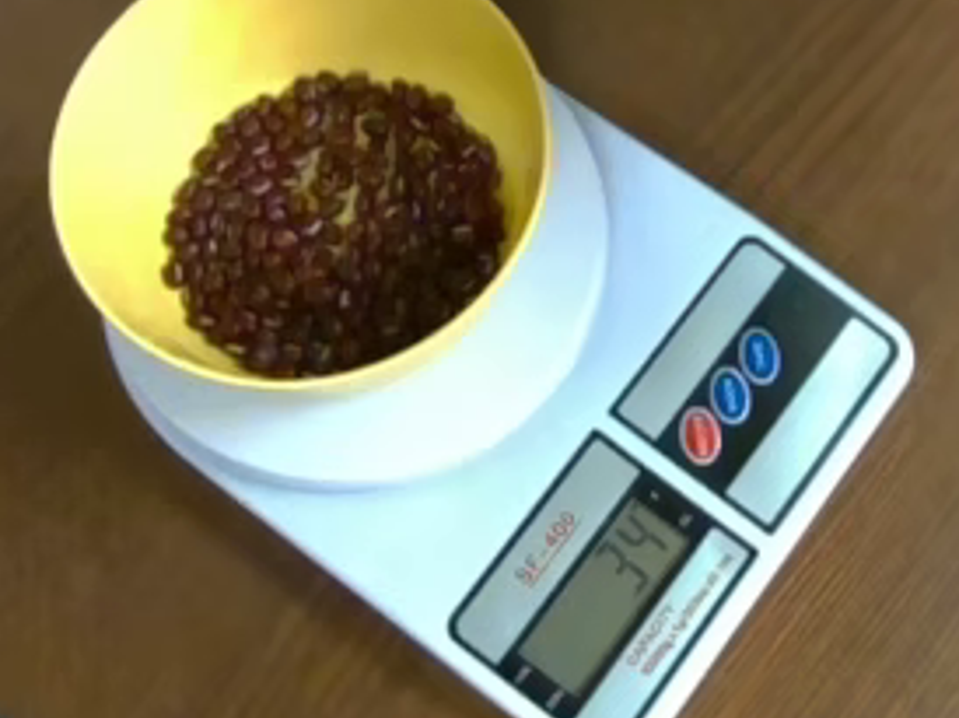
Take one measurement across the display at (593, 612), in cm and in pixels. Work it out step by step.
Physical span ≈ 5.0 cm
Opposite edges: (549, 674), (659, 520)
Span in the image = √((659 − 549)² + (674 − 520)²) = 189 px
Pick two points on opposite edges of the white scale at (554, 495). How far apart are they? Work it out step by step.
Physical span ≈ 15.1 cm
Opposite edges: (347, 585), (664, 162)
Span in the image = √((664 − 347)² + (585 − 162)²) = 529 px
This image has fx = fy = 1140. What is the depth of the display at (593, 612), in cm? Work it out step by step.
Distance = focal length × physical span / span in the image = 1140 × 5.0 / 189 = 30.2 cm
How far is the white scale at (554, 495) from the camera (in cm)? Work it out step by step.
Distance = focal length × physical span / span in the image = 1140 × 15.1 / 529 = 32.5 cm
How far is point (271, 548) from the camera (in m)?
0.328
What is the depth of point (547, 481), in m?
0.310
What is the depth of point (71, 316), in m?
0.351
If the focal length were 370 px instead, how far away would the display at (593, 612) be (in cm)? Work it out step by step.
Distance = focal length × physical span / span in the image = 370 × 5.0 / 189 = 9.8 cm
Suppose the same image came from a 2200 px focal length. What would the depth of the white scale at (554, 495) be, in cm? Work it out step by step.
Distance = focal length × physical span / span in the image = 2200 × 15.1 / 529 = 62.8 cm
